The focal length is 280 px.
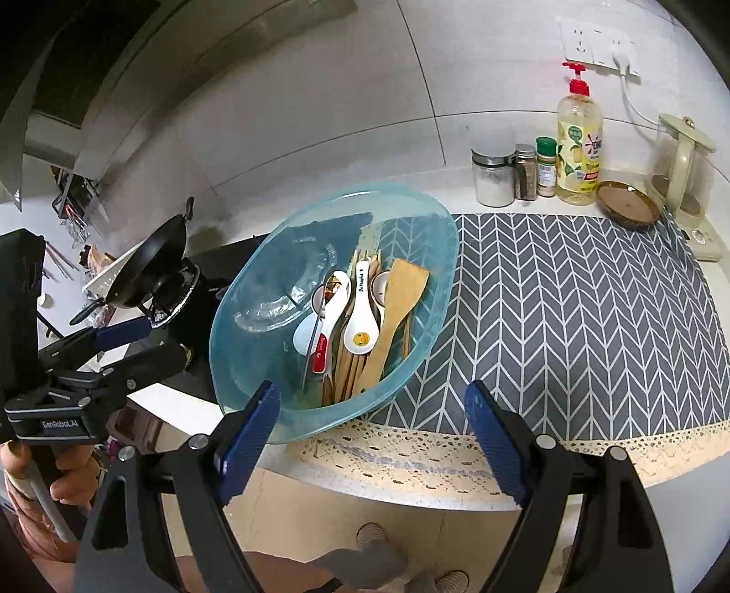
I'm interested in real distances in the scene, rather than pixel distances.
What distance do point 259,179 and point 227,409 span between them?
58.3 centimetres

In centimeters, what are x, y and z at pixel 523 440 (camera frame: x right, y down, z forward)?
(5.0, 4.2, 7.5)

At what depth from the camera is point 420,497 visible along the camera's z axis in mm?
224

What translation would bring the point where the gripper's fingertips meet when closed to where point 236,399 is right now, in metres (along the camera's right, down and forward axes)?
(-0.125, 0.044, 0.095)

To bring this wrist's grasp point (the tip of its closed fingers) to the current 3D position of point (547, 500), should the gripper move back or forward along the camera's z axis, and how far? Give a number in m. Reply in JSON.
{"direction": "back", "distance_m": 0.079}

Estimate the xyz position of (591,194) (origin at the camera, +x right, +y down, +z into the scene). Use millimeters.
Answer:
(406, -217, 366)

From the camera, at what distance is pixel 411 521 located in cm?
79.9

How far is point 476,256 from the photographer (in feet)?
1.269

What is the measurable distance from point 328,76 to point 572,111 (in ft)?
1.407

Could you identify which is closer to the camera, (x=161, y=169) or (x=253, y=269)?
(x=253, y=269)

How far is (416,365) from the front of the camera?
199mm

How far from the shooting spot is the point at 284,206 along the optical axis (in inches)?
25.84

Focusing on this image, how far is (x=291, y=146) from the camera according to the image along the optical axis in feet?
1.692

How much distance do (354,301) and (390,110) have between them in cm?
37.2

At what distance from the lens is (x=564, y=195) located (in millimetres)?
397

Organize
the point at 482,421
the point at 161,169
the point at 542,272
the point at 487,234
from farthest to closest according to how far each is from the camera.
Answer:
the point at 161,169 > the point at 487,234 > the point at 542,272 > the point at 482,421

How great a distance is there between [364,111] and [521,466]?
1.856 ft

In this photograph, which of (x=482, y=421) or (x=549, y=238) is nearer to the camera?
(x=482, y=421)

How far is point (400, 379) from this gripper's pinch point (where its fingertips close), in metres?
0.069

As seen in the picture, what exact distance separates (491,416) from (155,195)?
3.418 ft

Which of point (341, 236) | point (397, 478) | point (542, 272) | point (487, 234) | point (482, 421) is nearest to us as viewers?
point (482, 421)

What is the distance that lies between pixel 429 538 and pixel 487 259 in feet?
3.132

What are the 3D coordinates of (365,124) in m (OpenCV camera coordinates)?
(-0.014, -0.363, 0.456)

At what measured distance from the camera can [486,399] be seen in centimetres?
9.9

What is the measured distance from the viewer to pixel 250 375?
0.941 ft

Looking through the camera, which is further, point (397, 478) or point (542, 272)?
point (542, 272)

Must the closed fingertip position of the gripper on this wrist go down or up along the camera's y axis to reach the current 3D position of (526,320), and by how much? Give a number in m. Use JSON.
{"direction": "up", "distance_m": 0.025}
